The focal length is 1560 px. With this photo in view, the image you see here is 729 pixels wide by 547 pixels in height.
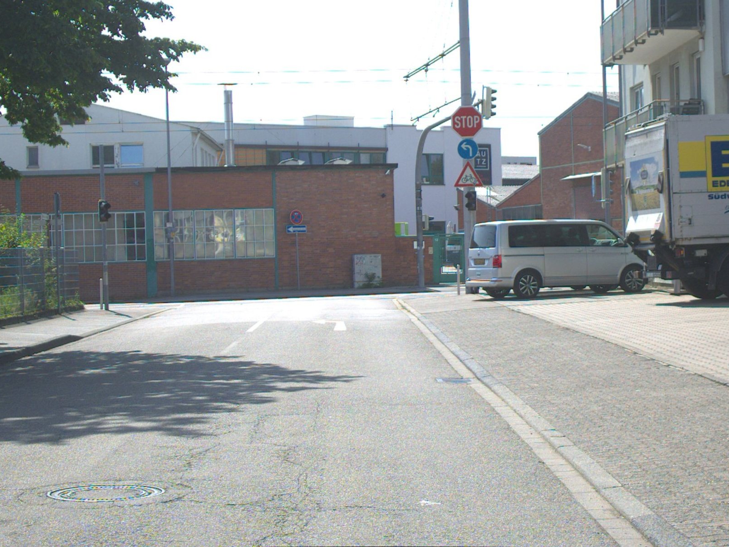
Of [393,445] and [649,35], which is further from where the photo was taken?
[649,35]

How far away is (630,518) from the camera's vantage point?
874 centimetres

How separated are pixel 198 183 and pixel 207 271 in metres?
3.52

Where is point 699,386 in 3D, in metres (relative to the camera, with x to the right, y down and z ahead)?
(3.26, 1.09, 15.15)

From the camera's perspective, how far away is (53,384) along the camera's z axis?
60.6ft

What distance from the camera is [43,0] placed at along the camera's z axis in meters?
22.6

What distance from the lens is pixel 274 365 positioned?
2022 centimetres

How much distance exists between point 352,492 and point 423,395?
6.43 meters

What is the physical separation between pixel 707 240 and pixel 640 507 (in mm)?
21855

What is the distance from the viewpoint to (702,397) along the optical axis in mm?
14060

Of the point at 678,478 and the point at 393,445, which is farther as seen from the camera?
the point at 393,445

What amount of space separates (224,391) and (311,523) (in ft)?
26.3

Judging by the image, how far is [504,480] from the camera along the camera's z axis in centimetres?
1011

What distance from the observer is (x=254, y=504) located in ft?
30.0

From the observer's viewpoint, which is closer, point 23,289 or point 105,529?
point 105,529

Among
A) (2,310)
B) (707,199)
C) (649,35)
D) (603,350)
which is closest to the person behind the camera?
(603,350)

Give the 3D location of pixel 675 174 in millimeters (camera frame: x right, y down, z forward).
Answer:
(6000, -1904, 30142)

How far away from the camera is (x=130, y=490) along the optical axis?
382 inches

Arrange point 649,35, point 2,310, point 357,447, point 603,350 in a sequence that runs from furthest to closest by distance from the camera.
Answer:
1. point 649,35
2. point 2,310
3. point 603,350
4. point 357,447

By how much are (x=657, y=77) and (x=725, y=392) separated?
2888 centimetres

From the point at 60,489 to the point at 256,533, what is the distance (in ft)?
6.81

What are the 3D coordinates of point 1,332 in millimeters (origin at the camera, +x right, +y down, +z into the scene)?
(-6638, 1081, 28562)

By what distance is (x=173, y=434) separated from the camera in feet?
41.4
